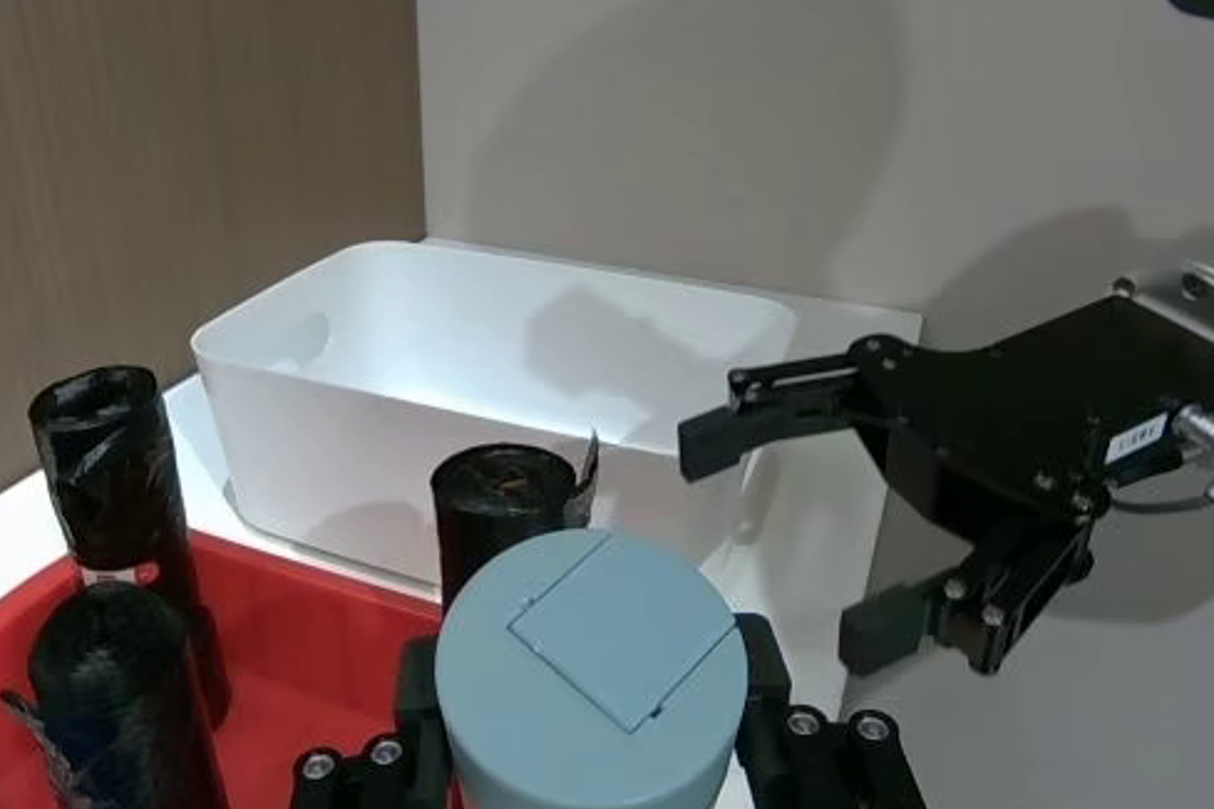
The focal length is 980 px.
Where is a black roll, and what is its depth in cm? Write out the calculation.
Location: (105, 442)
Opposite edges: (79, 565), (187, 538)
Size in pixels = sqrt((187 - 79)^2 + (565 - 538)^2) = 111 px
Actual size ≈ 4.2 cm
Distance from the camera = focal length * actual size / size in pixels = 980 * 4.2 / 111 = 37.1 cm
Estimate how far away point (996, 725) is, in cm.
100.6
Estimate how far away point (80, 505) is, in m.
0.350
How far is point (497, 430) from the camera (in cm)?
44.0
